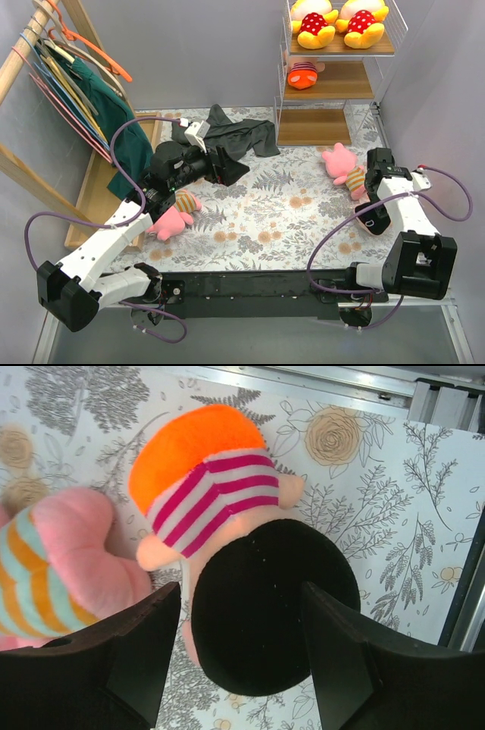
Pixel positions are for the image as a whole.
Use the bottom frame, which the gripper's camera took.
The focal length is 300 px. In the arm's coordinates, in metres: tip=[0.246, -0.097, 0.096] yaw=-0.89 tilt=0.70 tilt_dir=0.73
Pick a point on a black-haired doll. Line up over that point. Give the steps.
Black-haired doll: pixel (226, 496)
Going straight down, the gripper lands at: (240, 588)
Offset right in the image ≈ -0.009 m
Offset up in the image ≈ 0.046 m
Image right, in the arm's axes = (cos(yaw), sin(yaw)) = (cos(-0.89), sin(-0.89)) = (0.629, -0.777)
Image up, in the arm's axes = (-sin(yaw), cos(yaw)) = (0.777, 0.629)
Move = offset right × image right + offset up × image up = -0.009 × (0.629, -0.777) + 0.046 × (0.777, 0.629) = (0.030, 0.036) m
New position = tip + move = (0.246, -0.097) + (0.030, 0.036) = (0.276, -0.061) m
Length of the move = √(0.030² + 0.036²) = 0.047 m
Lined up already (within 0.02 m)? 0.047 ≥ 0.02, so no
